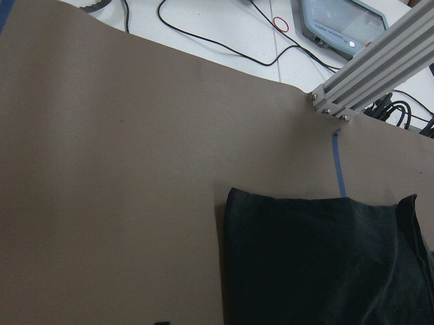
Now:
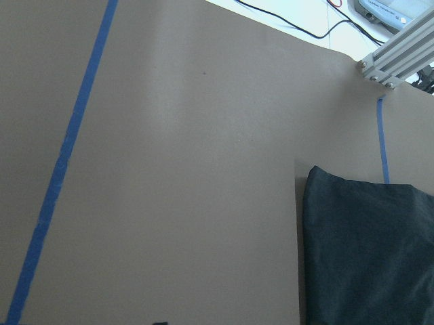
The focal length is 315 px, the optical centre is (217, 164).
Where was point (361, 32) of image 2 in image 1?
[311, 57]
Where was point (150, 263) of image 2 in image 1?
out of view
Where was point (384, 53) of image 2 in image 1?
[336, 84]
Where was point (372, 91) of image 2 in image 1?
[326, 126]
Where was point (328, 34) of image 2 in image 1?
[276, 60]
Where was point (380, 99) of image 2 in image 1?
[335, 134]
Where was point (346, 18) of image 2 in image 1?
[294, 43]
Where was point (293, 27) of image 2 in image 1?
[236, 54]
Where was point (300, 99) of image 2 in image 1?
[245, 142]
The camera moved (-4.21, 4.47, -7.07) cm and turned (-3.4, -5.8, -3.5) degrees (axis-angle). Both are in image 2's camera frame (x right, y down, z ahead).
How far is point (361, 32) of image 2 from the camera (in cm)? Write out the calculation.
In image 1: (311, 57)
Lens distortion: small
With the camera's turn undone = (311, 57) rotated by (3.4, 5.8, 3.5) degrees = (357, 39)
Parallax in y = 39 - 32 = 7 px, too small to triangulate
Estimated depth: about 71.6 cm
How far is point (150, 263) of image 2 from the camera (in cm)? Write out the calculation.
In image 1: out of view, so can't triangulate
Estimated depth: about 28.5 cm
